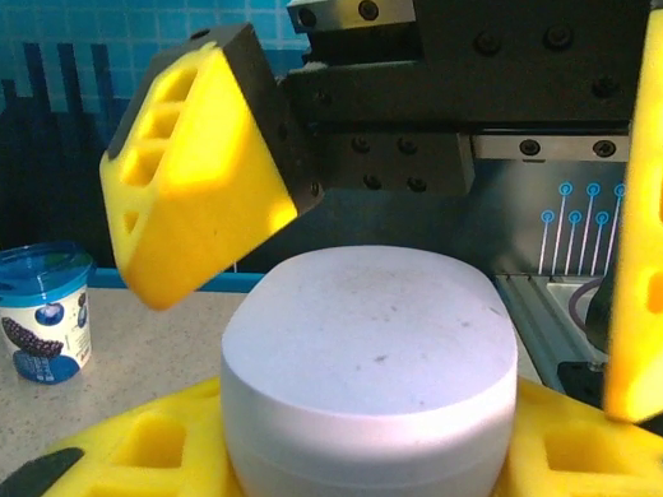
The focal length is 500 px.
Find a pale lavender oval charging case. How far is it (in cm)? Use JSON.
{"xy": [370, 356], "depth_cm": 6.0}
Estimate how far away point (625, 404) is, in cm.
6.4
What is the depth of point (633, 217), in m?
0.07
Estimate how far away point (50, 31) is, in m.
0.60
